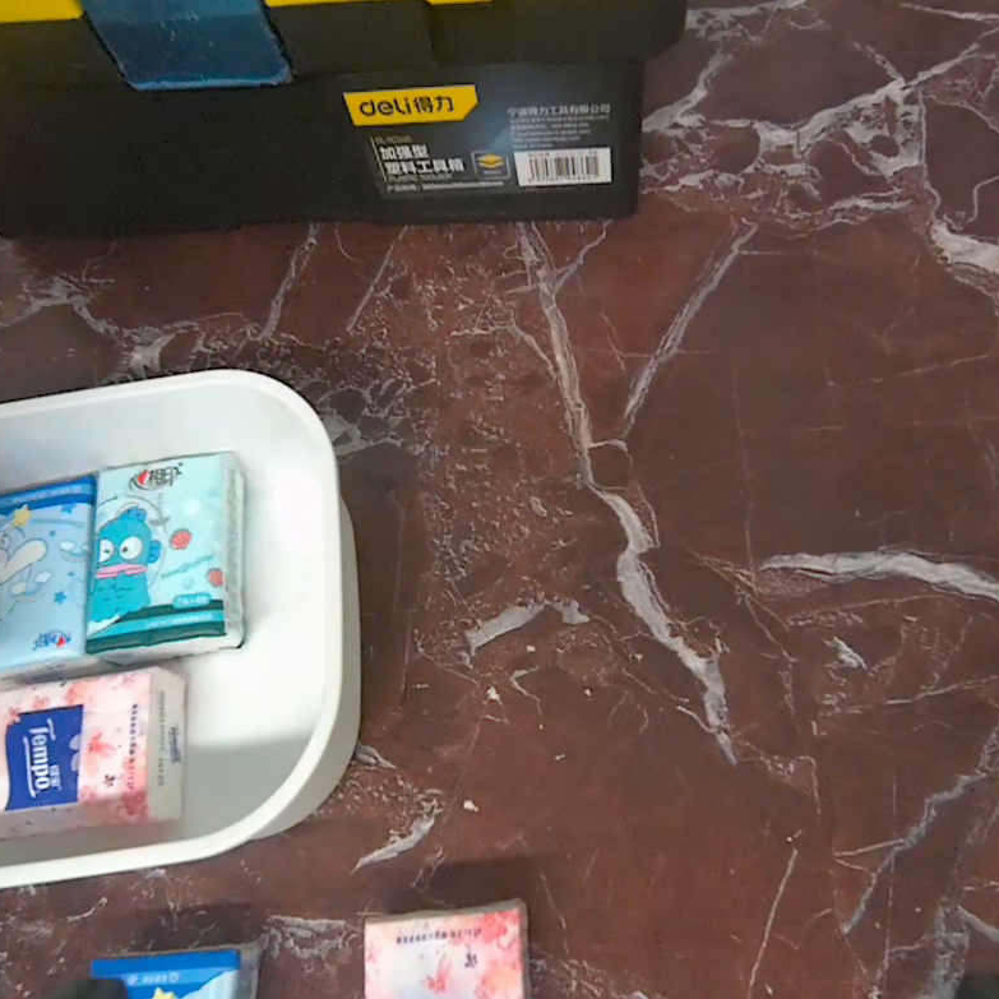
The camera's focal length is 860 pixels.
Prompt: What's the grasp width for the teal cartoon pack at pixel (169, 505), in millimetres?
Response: 60 mm.

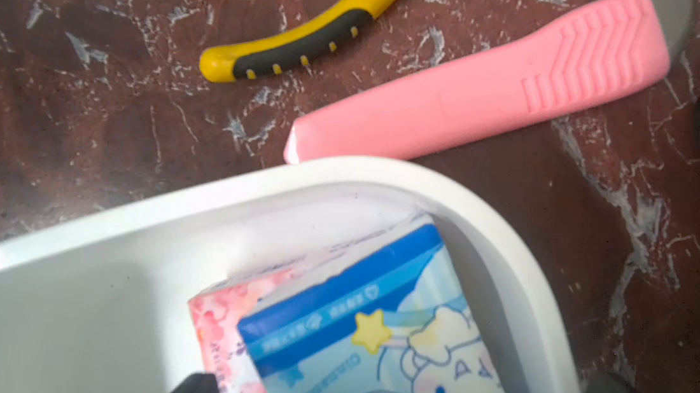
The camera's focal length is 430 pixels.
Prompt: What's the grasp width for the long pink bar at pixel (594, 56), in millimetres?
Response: 28 mm.

